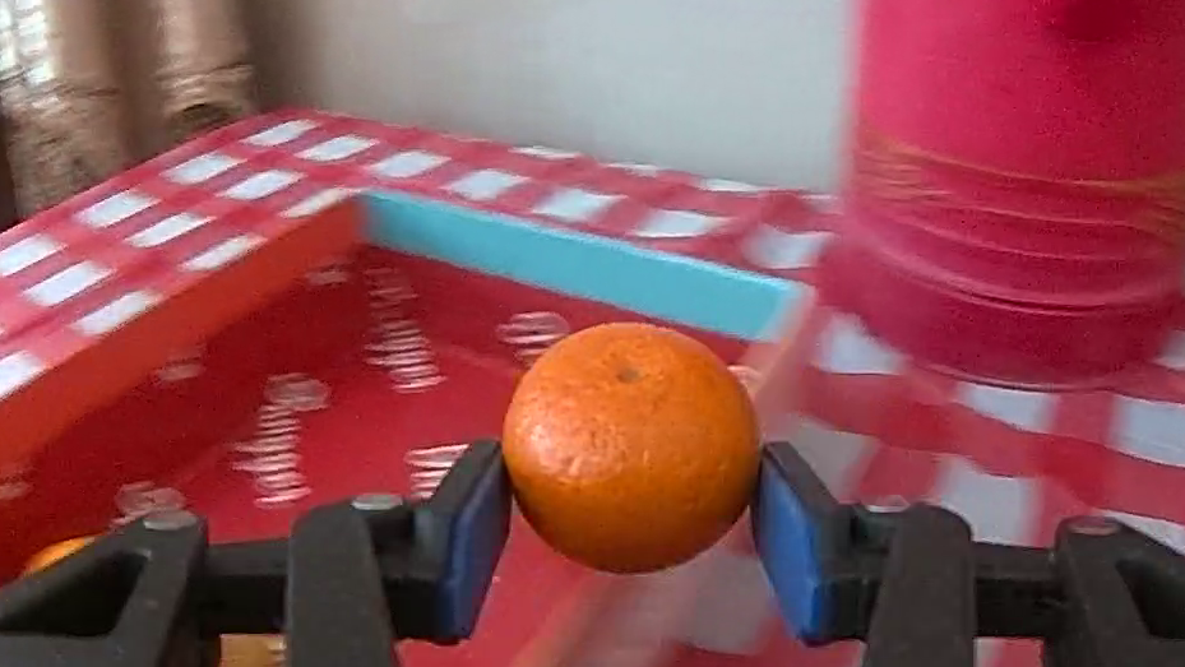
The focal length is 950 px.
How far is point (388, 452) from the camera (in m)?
0.278
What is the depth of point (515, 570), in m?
0.234
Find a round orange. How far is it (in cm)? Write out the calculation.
Position in the image: (630, 440)
Opposite edges: (510, 477), (754, 416)
Size in pixels = sqrt((754 - 510)^2 + (477 - 416)^2) = 252 px
Actual size ≈ 3.2 cm
Distance = focal length * actual size / size in pixels = 950 * 3.2 / 252 = 12.1 cm
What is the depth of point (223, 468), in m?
0.267
